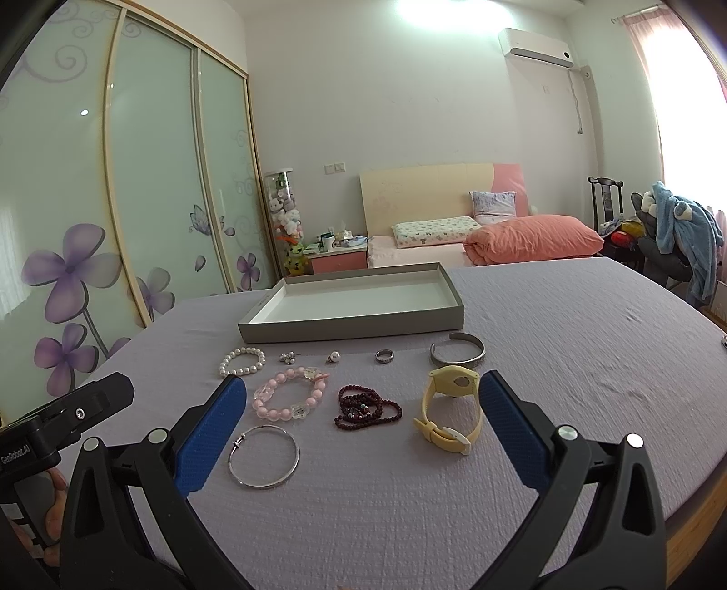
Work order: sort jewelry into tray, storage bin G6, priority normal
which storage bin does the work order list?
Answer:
The work order lists storage bin G6.
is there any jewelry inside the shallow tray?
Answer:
No, the tray is empty.
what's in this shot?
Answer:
A gripper faces a grey-covered surface with bracelets, rings, a yellow watch and an empty tray laid out, in a bedroom with a bed and a flower-decorated wardrobe behind.
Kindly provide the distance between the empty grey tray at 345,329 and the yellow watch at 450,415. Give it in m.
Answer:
Close to 0.184 m.
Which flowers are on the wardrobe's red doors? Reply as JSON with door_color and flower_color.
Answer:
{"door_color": "pale green, not red", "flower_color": "purple"}
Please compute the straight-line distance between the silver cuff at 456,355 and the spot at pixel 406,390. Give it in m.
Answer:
Just about 0.080 m.
